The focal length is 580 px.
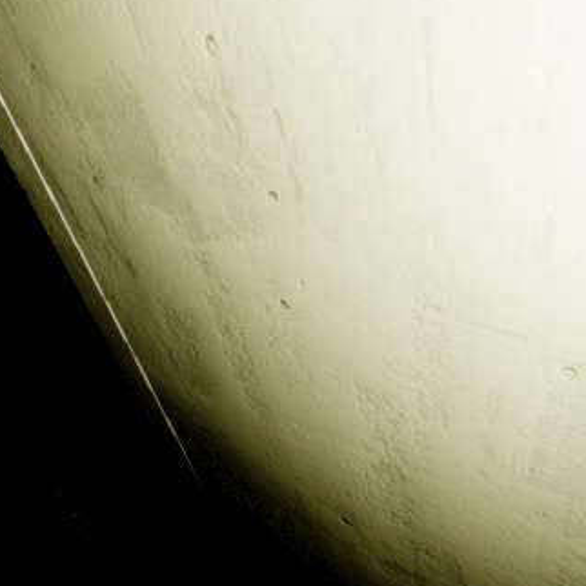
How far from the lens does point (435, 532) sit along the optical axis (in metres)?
2.68

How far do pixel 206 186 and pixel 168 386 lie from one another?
1.72 m

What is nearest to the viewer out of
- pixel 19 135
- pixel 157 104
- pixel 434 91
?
pixel 434 91

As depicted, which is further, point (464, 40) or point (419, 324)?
point (419, 324)

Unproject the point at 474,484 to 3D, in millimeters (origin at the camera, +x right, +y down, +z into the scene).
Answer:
(704, 763, 2307)

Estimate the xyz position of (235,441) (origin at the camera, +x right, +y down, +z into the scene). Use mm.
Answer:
(-353, 906, 3438)

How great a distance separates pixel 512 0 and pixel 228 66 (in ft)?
2.69

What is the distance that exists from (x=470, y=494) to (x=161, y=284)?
169 centimetres

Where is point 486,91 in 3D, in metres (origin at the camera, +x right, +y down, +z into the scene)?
(0.42, -0.44, 1.46)

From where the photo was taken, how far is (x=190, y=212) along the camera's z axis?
2377mm

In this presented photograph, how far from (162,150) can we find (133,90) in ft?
0.74

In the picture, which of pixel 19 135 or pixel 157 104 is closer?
pixel 157 104

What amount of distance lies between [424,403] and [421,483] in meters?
0.52

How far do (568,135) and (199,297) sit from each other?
5.58 feet

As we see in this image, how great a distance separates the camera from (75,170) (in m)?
2.71

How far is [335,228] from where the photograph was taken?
1967 millimetres

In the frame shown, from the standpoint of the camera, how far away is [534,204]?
154cm

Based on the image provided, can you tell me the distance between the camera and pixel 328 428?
271 cm

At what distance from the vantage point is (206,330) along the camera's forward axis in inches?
112

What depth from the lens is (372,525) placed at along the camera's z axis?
301 cm

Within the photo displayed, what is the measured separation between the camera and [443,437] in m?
2.25

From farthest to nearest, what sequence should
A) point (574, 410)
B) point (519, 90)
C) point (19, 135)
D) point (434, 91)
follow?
point (19, 135), point (574, 410), point (434, 91), point (519, 90)

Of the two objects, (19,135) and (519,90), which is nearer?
(519,90)
